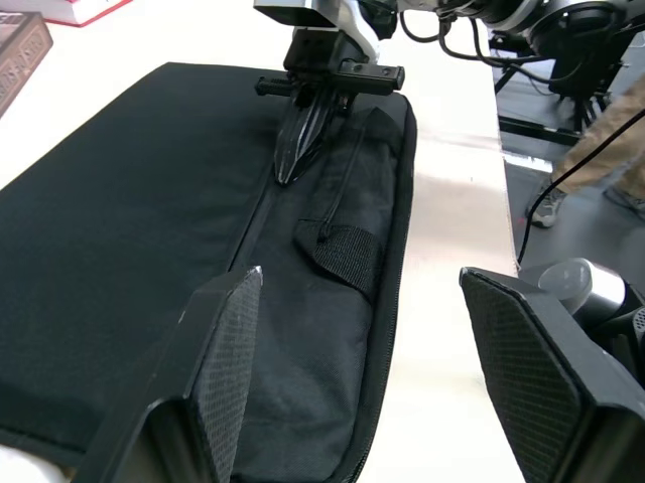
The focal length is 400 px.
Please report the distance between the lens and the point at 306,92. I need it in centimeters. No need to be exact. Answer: 28 cm
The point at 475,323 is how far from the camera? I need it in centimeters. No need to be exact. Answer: 9 cm
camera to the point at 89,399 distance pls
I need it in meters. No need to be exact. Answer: 0.18 m
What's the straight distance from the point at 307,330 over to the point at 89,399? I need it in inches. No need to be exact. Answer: 4 in
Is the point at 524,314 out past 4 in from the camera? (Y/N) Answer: N
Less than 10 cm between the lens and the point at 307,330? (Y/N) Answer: N
